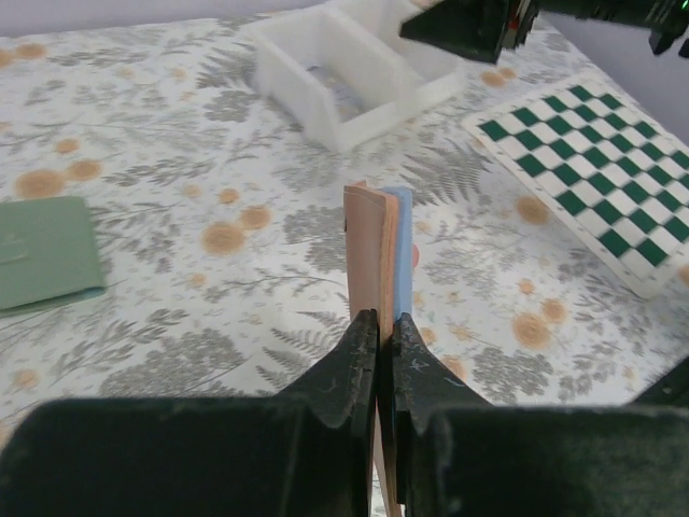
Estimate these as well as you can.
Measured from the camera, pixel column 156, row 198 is 48.8 cm away.
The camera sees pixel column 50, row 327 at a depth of 40.0 cm.
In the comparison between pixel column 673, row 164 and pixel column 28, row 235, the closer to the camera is pixel column 28, row 235.
